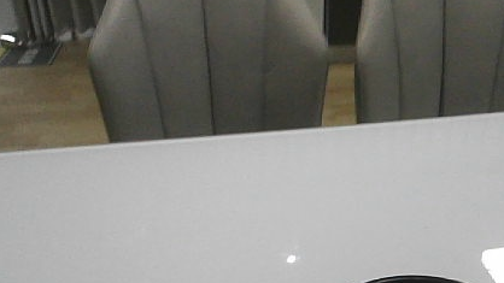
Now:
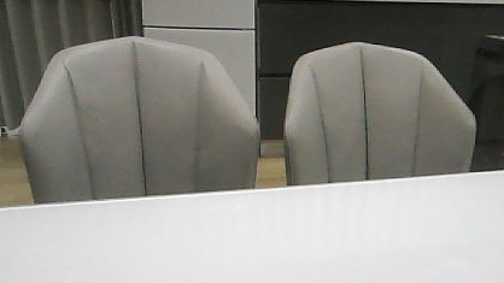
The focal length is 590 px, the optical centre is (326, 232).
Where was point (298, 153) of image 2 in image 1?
[369, 78]
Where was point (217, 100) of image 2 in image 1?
[285, 18]
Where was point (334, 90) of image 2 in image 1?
[410, 4]
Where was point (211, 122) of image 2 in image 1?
[278, 42]
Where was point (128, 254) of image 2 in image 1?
[196, 202]
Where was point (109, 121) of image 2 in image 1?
[175, 41]
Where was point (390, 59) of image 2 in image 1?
out of view
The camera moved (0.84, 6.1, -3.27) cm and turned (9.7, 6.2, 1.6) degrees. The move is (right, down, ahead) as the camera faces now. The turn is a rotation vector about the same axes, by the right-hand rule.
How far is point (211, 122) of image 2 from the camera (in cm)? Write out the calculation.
In image 1: (278, 42)
Lens distortion: small
With the camera's turn undone = (278, 42) rotated by (-9.7, -6.2, -1.6) degrees = (212, 148)
Shift in y = 148 - 122 = 26 px
Pixels from centre = 148 - 232 = -84 px
Depth = (focal length · move down - pixels from centre · move ahead) / shift = (590 · 6.1 - (-84) · (-3.27)) / 26 = (3599 - 274.68) / 26 = 3324.32 / 26 = 127.9 cm
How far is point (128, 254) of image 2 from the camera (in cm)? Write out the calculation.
In image 1: (196, 202)
Lens distortion: small
With the camera's turn undone = (196, 202) rotated by (-9.7, -6.2, -1.6) degrees = (127, 308)
Shift in y = 308 - 254 = 54 px
Pixels from centre = 308 - 232 = 76 px
Depth = (focal length · move down - pixels from centre · move ahead) / shift = (590 · 6.1 - 76 · (-3.27)) / 54 = (3599 - (-248.52)) / 54 = 3847.52 / 54 = 71.3 cm
